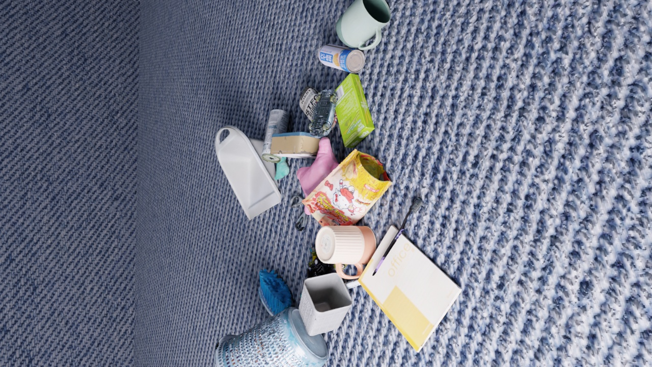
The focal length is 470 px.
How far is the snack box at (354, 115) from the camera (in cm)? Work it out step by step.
Opposite edges: (344, 79), (361, 141)
True size ≈ 15.0 cm
Apparent size = √((361 - 344)² + (141 - 79)²) = 64 px
Distance = focal length × true size / apparent size = 470 × 15.0 / 64 = 110.2 cm
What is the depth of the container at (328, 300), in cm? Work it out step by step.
Opposite edges: (325, 274), (325, 333)
True size ≈ 13.2 cm
Apparent size = 333 - 274 = 59 px
Distance = focal length × true size / apparent size = 470 × 13.2 / 59 = 105.2 cm
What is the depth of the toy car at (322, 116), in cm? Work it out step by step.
Opposite edges: (330, 90), (318, 137)
True size ≈ 11.7 cm
Apparent size = √((330 - 318)² + (137 - 90)²) = 49 px
Distance = focal length × true size / apparent size = 470 × 11.7 / 49 = 112.2 cm
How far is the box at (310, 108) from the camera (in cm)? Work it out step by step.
Opposite edges: (324, 89), (324, 130)
True size ≈ 10.5 cm
Apparent size = 130 - 89 = 41 px
Distance = focal length × true size / apparent size = 470 × 10.5 / 41 = 120.4 cm
